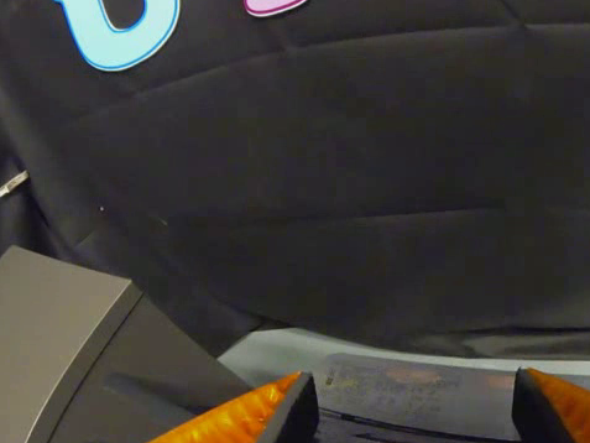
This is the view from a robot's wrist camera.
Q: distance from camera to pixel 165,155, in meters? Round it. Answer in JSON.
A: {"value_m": 0.80}
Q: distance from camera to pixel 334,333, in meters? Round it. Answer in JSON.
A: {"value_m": 1.06}
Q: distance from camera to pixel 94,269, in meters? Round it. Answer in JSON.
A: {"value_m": 1.16}
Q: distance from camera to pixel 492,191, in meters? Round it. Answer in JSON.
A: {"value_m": 0.58}
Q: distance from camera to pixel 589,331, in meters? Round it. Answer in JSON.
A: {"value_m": 0.73}
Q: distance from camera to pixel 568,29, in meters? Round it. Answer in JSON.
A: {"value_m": 0.37}
